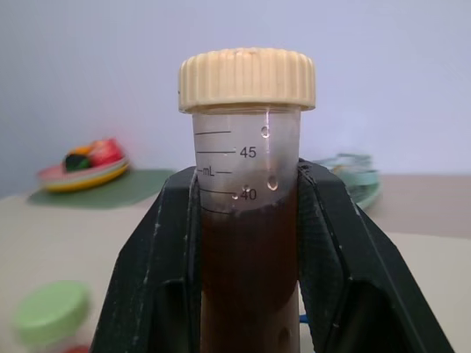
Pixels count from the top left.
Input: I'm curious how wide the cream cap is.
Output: 11 millimetres
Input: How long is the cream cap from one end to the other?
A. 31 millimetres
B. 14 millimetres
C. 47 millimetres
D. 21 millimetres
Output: A. 31 millimetres
